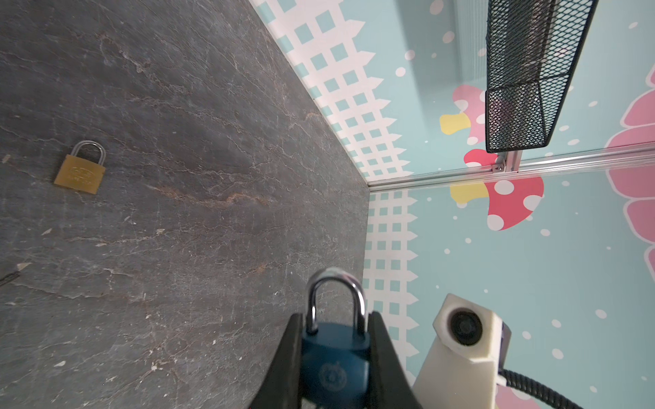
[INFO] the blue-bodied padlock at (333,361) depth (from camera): 6.9 centimetres
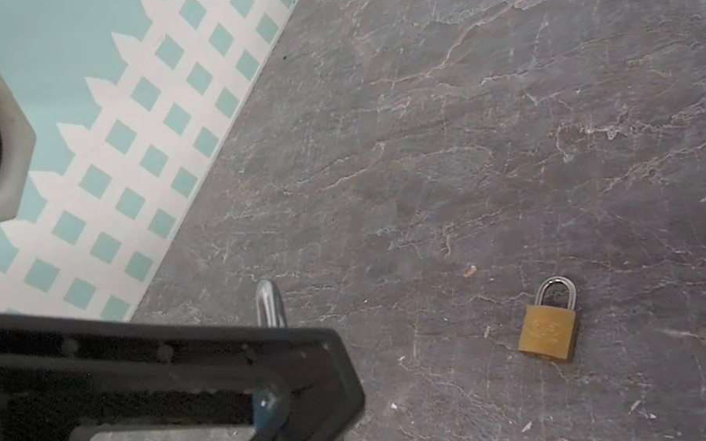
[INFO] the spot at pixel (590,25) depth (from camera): 37.0 centimetres
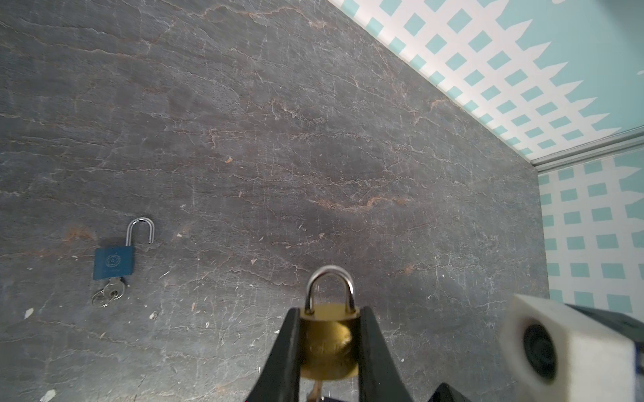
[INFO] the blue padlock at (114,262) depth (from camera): 19.2 centimetres
